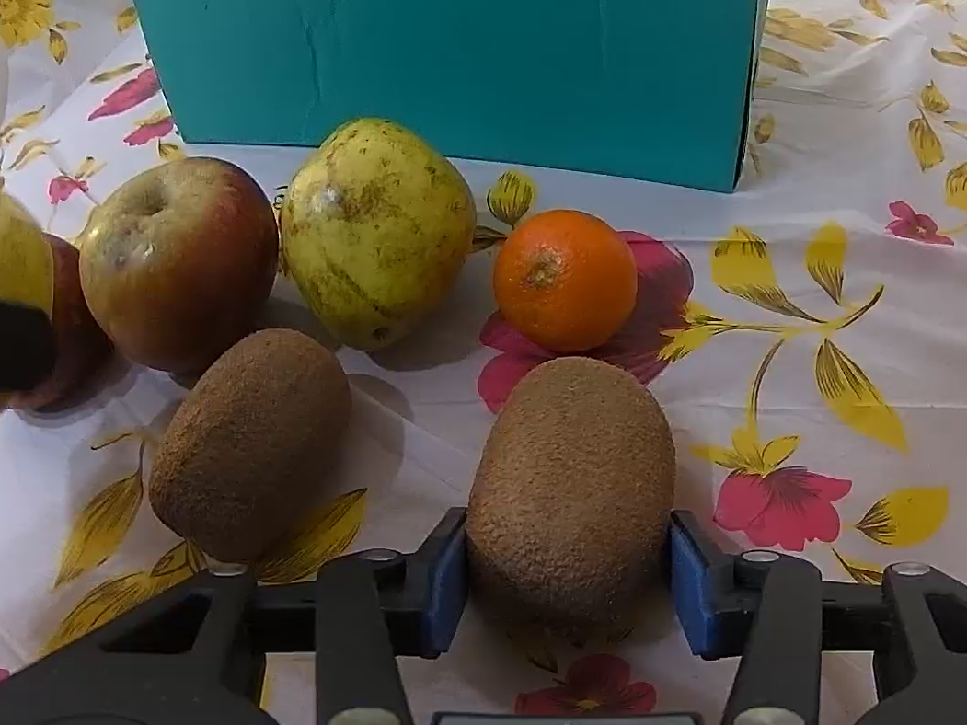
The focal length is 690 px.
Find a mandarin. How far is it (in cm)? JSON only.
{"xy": [564, 271], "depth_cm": 18.1}
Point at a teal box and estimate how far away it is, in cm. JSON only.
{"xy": [523, 2], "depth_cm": 21.6}
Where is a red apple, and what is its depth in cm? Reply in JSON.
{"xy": [180, 247], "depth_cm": 17.2}
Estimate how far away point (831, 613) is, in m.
0.09
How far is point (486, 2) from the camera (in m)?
0.22
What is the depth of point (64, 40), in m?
0.39
